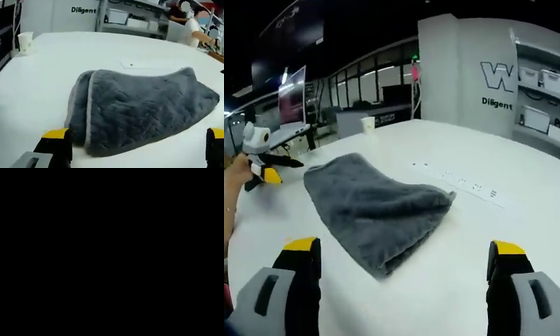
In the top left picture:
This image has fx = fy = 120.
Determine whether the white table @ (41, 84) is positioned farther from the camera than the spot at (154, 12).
nope
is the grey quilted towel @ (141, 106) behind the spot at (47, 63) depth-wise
nope
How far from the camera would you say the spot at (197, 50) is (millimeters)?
1030
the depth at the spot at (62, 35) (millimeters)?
694
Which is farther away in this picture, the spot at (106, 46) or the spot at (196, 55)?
spot at (196, 55)
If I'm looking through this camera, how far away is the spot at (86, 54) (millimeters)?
447
